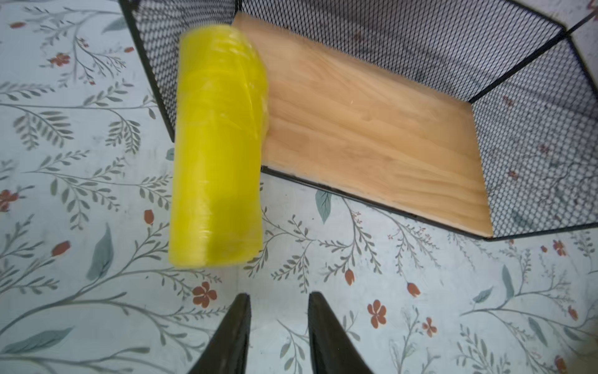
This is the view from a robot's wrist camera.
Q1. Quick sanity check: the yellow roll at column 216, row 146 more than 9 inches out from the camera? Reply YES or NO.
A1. NO.

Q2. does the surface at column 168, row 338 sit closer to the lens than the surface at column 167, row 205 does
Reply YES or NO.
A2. YES.

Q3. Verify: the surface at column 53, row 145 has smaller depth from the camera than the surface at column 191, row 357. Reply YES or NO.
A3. NO.

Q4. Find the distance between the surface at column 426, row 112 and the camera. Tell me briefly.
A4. Estimated at 8.6 inches.

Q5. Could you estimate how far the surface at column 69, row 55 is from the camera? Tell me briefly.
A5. Close to 6.8 inches.

